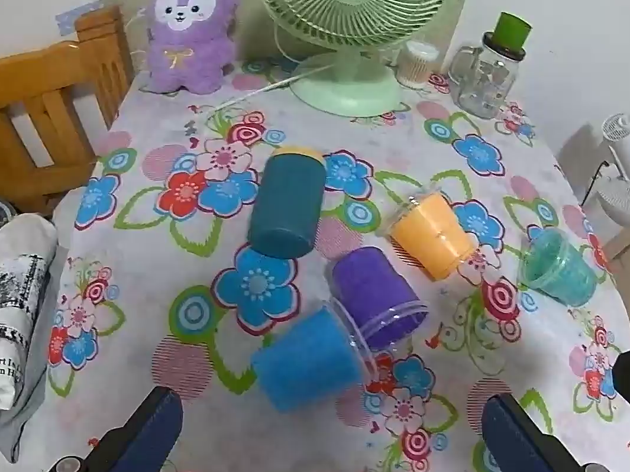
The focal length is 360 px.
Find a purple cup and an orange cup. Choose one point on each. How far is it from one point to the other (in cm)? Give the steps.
Purple cup: at (377, 296), depth ≈ 28.4 cm
Orange cup: at (429, 232), depth ≈ 33.0 cm
Gap in the image plane ≈ 8.1 cm
Depth gap = 33.0 − 28.4 = 4.6 cm
Straight-line distance = √(gap in the image plane² + depth gap²) = √(8.1² + 4.6²) = 9.3 cm
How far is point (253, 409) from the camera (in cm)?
29.2
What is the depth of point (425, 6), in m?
0.301
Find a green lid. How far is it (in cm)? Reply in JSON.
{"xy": [511, 32], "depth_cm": 39.2}
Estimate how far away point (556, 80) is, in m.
0.596
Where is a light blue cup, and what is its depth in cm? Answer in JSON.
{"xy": [554, 267], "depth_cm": 33.3}
